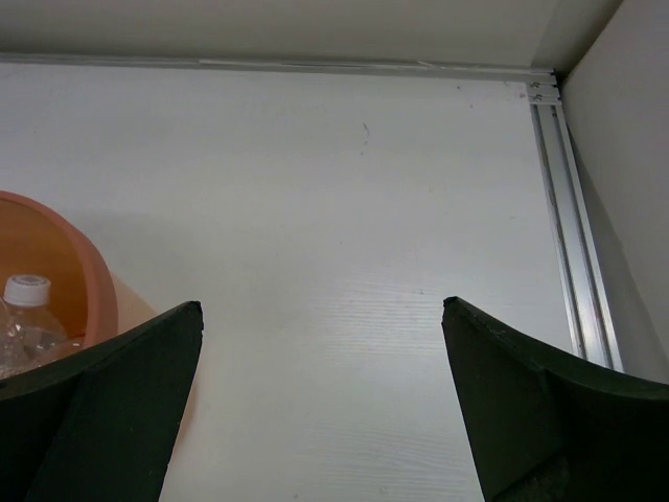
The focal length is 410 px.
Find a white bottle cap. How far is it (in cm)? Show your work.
Pixel: (26, 290)
Endpoints: (27, 275), (27, 307)
Apparent span = 307 - 275 = 32 px
True span ≈ 2.7 cm
Distance from the camera = focal length * true span / apparent span = 410 * 2.7 / 32 = 34.6 cm
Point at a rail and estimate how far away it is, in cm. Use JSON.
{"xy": [570, 224], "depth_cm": 56.6}
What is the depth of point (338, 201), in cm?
58.0
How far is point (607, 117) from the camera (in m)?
0.59
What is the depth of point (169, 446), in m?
0.12
